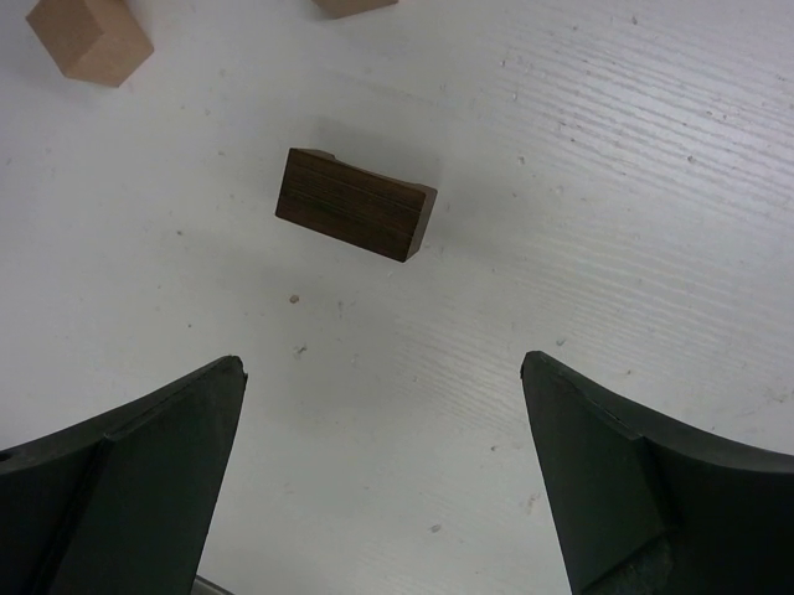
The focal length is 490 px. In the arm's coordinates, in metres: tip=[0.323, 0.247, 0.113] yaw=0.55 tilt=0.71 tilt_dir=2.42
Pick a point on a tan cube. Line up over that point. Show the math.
Tan cube: at (94, 40)
Where the gripper would land: (433, 305)
Offset right in the picture ≈ -0.138 m
Offset up in the picture ≈ 0.116 m
Picture right, in the arm's axes = (cos(yaw), sin(yaw)) = (cos(0.55), sin(0.55)) = (0.853, 0.523)
Picture up, in the arm's axes = (-sin(yaw), cos(yaw)) = (-0.523, 0.853)
Move = offset right × picture right + offset up × picture up = -0.138 × (0.853, 0.523) + 0.116 × (-0.523, 0.853) = (-0.178, 0.027) m
Goal = tip + move = (0.323, 0.247) + (-0.178, 0.027) = (0.145, 0.274) m
Length of the move = √((-0.178)² + 0.027²) = 0.180 m
Already lined up (within 0.02 m)? 0.180 ≥ 0.02, so no
